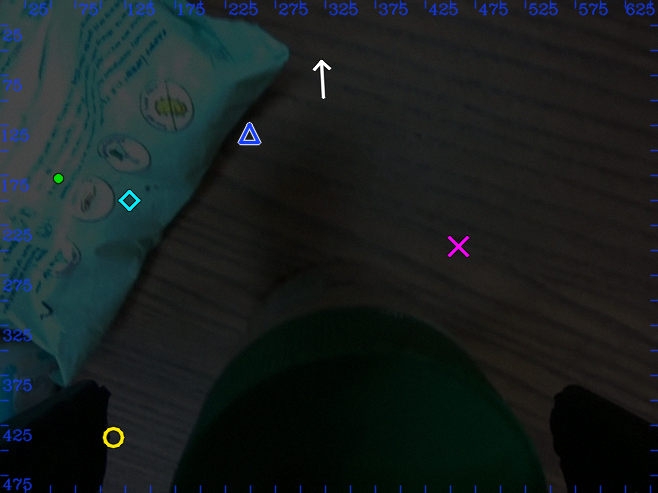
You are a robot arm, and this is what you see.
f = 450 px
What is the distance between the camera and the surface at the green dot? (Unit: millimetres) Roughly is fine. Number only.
125
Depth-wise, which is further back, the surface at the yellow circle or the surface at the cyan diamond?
surface at the yellow circle
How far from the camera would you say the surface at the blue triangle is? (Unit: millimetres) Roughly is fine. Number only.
148
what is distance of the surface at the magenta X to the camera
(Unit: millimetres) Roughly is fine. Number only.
154
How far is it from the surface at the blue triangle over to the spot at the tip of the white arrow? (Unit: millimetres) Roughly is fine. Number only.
34
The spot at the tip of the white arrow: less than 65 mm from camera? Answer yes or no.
No.
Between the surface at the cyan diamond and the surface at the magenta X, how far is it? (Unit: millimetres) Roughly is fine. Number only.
106
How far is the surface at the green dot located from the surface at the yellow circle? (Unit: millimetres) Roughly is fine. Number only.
94
